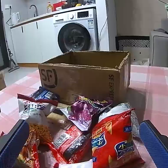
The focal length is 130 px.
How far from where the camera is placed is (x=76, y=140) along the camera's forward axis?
21.1 centimetres

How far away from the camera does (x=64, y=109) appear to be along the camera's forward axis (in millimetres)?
294

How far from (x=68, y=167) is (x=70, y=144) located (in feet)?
0.148

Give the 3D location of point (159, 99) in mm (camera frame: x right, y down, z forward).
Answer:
(213, 45, 336)

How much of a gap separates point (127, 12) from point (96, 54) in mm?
2409

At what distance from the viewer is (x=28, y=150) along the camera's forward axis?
189 millimetres

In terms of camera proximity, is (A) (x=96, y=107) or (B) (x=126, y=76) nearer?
(A) (x=96, y=107)

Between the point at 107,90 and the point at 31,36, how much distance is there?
9.162ft

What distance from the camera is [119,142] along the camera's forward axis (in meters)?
0.162

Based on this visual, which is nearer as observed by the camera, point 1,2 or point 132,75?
point 132,75

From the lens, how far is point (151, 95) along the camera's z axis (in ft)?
1.185

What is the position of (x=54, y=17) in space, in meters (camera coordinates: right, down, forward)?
(-0.510, -1.139, 2.061)

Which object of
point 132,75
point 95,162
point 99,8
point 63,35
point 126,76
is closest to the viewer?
point 95,162

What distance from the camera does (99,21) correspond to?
1757mm

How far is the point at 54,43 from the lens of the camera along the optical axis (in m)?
2.400

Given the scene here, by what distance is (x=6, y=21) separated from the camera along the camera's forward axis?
2.602 meters

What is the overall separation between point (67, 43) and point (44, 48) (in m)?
0.656

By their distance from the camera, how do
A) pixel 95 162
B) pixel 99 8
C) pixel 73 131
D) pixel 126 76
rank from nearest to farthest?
pixel 95 162
pixel 73 131
pixel 126 76
pixel 99 8

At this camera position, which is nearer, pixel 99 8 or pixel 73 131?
pixel 73 131

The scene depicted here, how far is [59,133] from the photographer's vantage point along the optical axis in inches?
10.49

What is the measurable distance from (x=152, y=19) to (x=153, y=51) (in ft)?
4.448

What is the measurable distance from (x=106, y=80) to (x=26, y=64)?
10.302 ft

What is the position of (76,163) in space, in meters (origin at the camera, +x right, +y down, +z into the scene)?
(-0.011, 0.116, 0.170)
